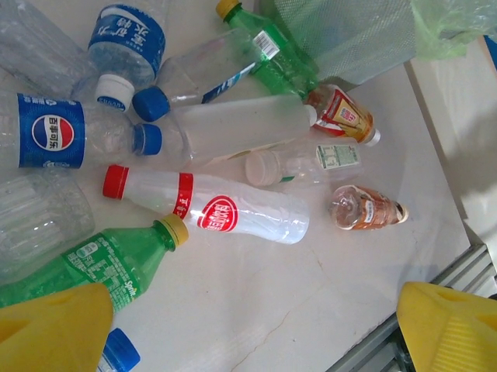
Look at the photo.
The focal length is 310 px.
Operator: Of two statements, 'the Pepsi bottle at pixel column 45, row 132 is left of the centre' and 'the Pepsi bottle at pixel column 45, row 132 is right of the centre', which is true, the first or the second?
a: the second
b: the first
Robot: b
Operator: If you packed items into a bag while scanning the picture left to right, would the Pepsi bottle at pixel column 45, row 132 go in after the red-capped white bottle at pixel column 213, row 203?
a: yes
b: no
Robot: b
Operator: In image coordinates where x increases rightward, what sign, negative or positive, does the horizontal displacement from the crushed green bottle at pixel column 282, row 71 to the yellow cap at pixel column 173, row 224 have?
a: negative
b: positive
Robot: a
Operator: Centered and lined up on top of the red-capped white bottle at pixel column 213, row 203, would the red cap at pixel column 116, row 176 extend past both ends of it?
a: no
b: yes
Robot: a
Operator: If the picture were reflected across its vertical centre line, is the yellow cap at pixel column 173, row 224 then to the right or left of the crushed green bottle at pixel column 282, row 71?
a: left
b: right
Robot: b
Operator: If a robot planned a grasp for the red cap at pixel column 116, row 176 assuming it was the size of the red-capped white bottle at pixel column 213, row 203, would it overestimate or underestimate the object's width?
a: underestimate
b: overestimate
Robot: b
